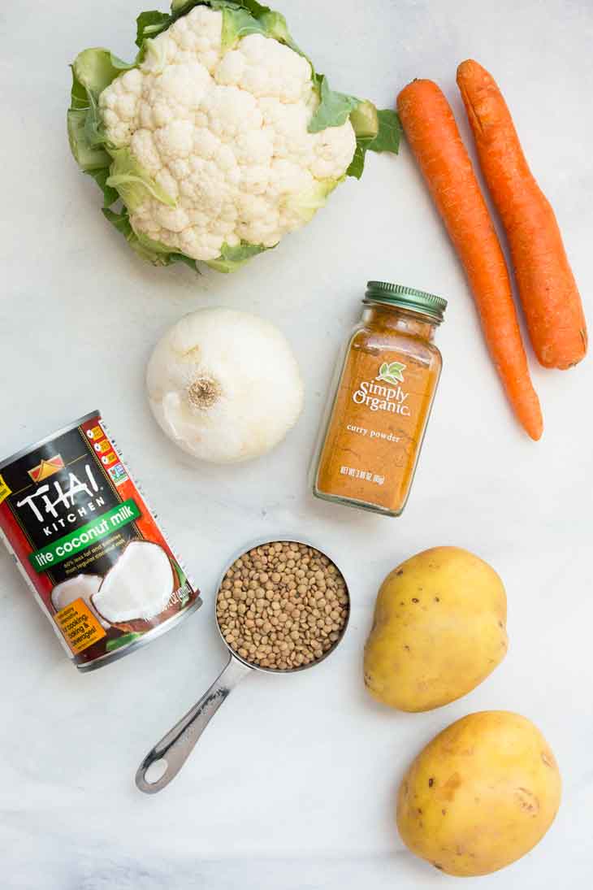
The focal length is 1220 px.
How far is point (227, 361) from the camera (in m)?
0.60
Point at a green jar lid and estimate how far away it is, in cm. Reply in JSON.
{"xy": [406, 299], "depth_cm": 59.6}
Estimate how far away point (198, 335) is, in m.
0.60
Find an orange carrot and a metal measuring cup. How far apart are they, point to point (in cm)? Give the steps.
Orange carrot: at (469, 237), depth ≈ 63.7 cm
Metal measuring cup: at (214, 696), depth ≈ 62.5 cm
Offset across the image ≈ 27.2 cm
Depth offset = 63.7 − 62.5 = 1.2 cm
Straight-line distance = √(offset across the image² + depth offset²) = √(27.2² + 1.2²) = 27.2 cm
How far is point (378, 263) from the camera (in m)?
0.65
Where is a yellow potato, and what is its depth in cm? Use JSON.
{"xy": [435, 629], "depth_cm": 59.7}
